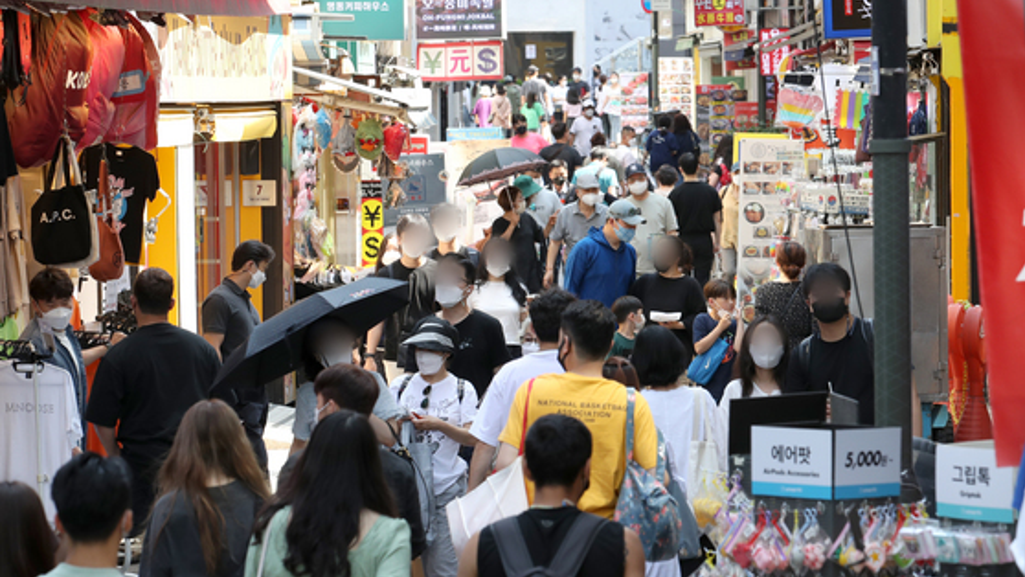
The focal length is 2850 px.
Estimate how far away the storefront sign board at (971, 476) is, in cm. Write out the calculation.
Opposite edges: (977, 440), (977, 520)
True size ≈ 28.7 cm
Size in pixels = 520 − 440 = 80 px
Depth = focal length × true size ÷ size in pixels = 2850 × 28.7 ÷ 80 = 1022.4 cm
